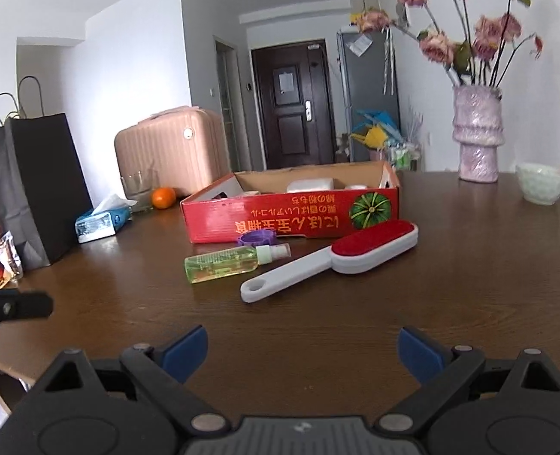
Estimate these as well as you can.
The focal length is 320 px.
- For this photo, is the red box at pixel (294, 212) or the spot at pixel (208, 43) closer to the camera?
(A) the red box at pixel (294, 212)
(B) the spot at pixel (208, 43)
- (A) the red box at pixel (294, 212)
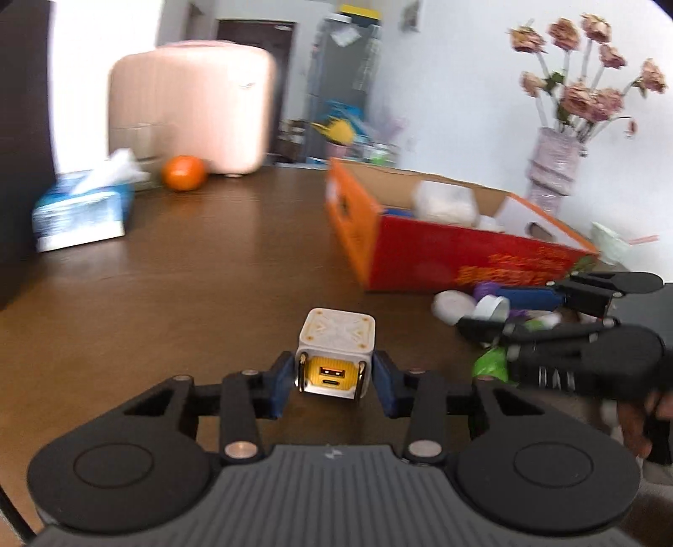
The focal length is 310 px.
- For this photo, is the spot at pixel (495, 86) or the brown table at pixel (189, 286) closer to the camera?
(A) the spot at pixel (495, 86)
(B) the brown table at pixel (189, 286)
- (B) the brown table at pixel (189, 286)
